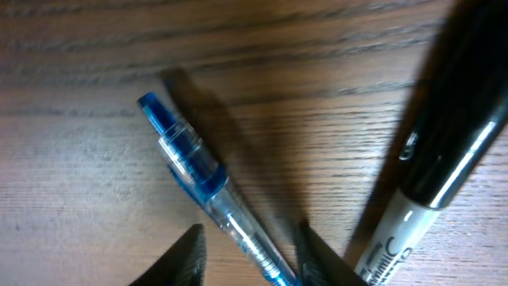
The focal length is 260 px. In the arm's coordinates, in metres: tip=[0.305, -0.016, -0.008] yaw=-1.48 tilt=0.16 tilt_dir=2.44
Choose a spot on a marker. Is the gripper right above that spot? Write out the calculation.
Marker: at (470, 121)
Spot straight below the gripper: (251, 236)
Offset right in the picture ≈ 0.049 m
Offset up in the picture ≈ 0.054 m
Picture right, in the arm's axes = (cos(yaw), sin(yaw)) = (cos(-1.48), sin(-1.48)) = (0.091, -0.996)
Picture up, in the arm's axes = (-sin(yaw), cos(yaw)) = (0.996, 0.091)
Move = offset right · picture right + offset up · picture up = 0.049 · (0.091, -0.996) + 0.054 · (0.996, 0.091) = (0.058, -0.044) m
Goal = tip + move = (0.305, -0.016) + (0.058, -0.044) = (0.363, -0.060) m
Length of the move = √(0.058² + (-0.044)²) = 0.073 m
Lined up (within 0.02 m)? 0.073 ≥ 0.02, so no
